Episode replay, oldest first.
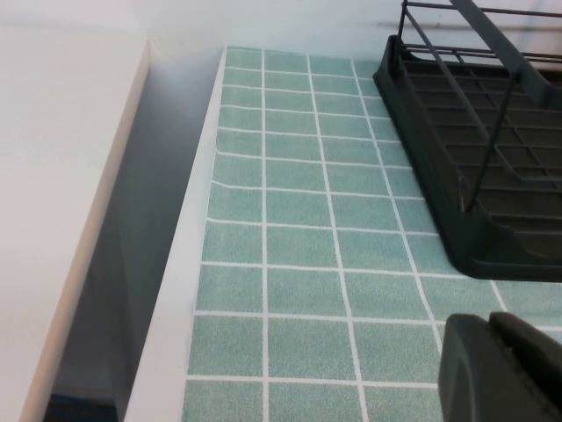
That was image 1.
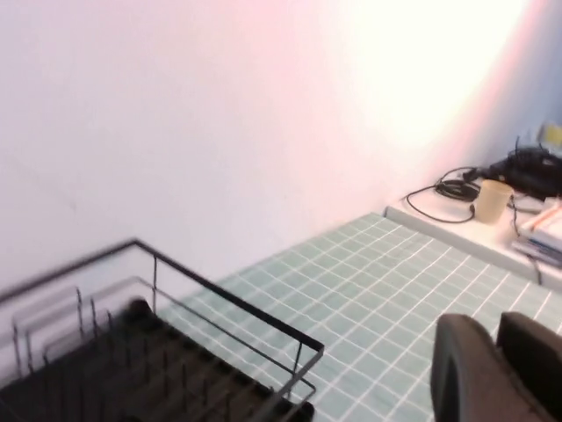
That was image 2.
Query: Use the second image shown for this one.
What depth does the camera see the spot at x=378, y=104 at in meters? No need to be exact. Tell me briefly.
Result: I'd estimate 1.02 meters.
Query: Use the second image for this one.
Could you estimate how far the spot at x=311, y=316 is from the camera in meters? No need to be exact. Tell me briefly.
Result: It's about 0.80 meters away.
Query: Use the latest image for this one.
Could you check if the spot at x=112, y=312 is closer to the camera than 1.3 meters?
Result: Yep.
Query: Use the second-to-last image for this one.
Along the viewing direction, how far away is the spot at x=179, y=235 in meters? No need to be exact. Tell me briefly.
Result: That's 0.33 meters.
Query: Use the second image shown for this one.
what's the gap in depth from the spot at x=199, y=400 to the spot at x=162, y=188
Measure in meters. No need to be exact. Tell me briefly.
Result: The spot at x=162, y=188 is farther by 0.10 meters.
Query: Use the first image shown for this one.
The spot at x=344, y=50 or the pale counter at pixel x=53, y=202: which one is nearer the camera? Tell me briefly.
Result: The pale counter at pixel x=53, y=202, it seems.
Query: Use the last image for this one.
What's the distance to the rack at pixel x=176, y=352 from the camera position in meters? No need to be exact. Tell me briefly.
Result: 0.67 meters.
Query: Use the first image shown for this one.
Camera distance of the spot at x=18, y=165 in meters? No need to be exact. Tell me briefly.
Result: Somewhere near 0.37 meters.
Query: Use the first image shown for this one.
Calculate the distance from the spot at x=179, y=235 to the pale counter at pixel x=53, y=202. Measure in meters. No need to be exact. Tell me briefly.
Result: It comes to 0.08 meters.
